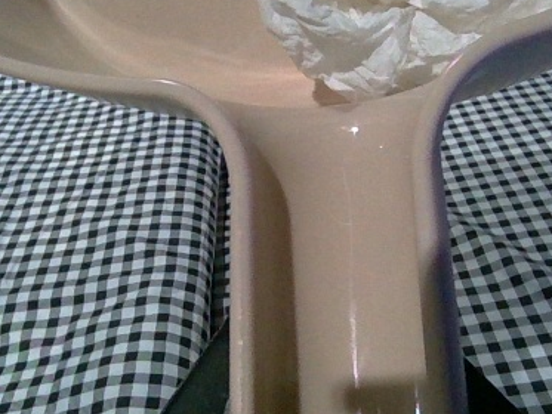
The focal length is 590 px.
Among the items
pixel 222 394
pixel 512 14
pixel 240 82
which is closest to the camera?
pixel 222 394

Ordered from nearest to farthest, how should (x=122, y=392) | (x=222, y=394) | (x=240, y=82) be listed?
(x=222, y=394) → (x=240, y=82) → (x=122, y=392)

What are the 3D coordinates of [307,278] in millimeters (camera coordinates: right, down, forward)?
(5, 11, 89)

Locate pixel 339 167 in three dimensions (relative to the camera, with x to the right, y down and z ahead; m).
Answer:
(0.010, -0.006, 0.097)

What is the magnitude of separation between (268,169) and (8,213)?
24.46 inches

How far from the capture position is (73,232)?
60.5 centimetres

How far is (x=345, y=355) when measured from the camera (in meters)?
0.083

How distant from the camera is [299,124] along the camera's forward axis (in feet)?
0.333

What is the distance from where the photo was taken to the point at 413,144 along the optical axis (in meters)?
0.082

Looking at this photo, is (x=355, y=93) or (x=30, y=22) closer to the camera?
(x=355, y=93)

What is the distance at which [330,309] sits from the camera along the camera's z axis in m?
0.086

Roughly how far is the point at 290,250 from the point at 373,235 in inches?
0.50

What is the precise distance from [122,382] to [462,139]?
18.74 inches

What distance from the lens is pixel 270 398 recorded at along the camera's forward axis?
0.076 m

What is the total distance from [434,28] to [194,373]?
87 mm

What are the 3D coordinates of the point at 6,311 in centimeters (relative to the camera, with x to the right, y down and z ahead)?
(-24.9, 9.6, 54.2)

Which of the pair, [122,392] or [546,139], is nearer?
[122,392]

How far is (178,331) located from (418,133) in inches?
17.32

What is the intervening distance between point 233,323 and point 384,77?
0.230 ft

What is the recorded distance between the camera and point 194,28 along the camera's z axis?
0.171 m

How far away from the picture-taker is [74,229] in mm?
609

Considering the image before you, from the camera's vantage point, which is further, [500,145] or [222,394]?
[500,145]

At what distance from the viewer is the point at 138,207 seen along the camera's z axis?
62.4 centimetres
